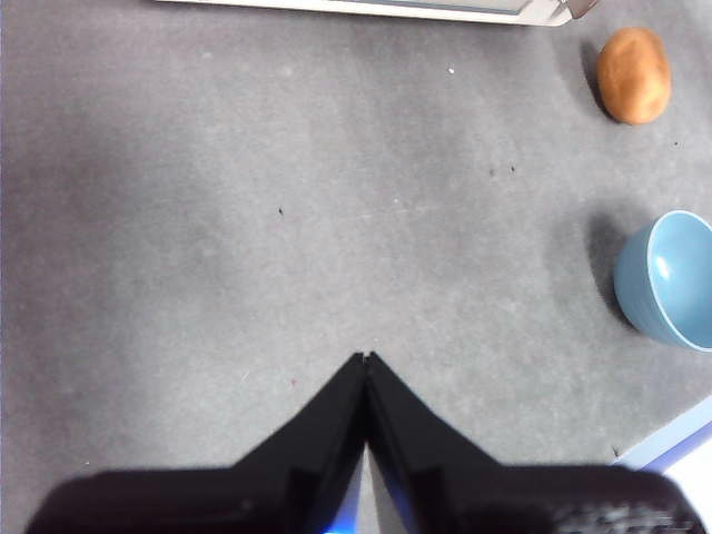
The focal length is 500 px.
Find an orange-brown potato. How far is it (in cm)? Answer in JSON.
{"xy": [633, 75], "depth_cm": 47.4}
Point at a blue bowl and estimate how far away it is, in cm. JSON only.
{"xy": [673, 282], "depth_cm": 47.4}
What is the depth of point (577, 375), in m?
0.417
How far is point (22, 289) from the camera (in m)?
0.265
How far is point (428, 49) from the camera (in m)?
0.426
